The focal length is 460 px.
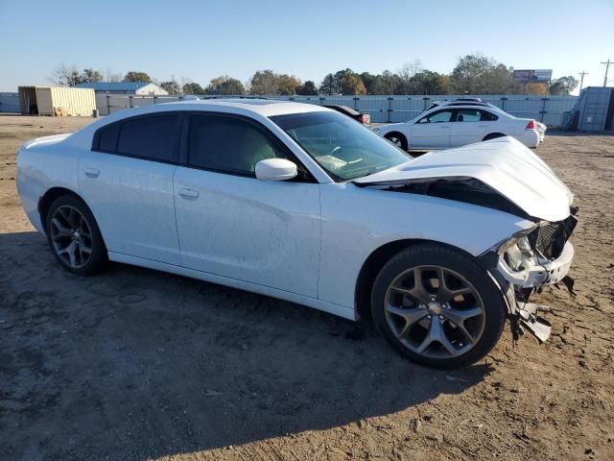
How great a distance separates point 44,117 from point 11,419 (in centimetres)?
4561

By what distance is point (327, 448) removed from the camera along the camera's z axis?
7.76 feet

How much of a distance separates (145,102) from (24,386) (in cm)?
4072

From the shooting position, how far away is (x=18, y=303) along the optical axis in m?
3.97

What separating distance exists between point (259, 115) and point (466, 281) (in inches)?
76.9

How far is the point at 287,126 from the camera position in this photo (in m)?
3.57

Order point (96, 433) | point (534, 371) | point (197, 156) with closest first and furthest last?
point (96, 433) → point (534, 371) → point (197, 156)

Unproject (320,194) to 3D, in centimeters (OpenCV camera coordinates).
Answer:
(9, -25, 315)

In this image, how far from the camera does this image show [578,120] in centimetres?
3241

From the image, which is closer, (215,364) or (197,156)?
(215,364)

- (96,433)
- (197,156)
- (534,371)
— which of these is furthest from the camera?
(197,156)

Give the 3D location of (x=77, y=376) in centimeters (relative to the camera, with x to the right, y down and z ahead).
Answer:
(-148, 93, 297)

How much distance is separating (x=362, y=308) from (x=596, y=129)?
35707 mm

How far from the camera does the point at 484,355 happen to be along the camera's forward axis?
2.88 metres

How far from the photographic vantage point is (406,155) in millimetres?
4234

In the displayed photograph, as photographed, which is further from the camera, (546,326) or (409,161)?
(409,161)

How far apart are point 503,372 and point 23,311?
3.71m

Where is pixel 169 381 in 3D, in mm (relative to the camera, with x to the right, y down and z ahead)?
(-867, 951, 2910)

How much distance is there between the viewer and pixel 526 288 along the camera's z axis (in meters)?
3.03

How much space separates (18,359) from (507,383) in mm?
3217

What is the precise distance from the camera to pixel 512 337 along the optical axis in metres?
3.12

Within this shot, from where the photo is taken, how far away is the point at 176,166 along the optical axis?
12.3 feet

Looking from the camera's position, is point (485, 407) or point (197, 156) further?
point (197, 156)
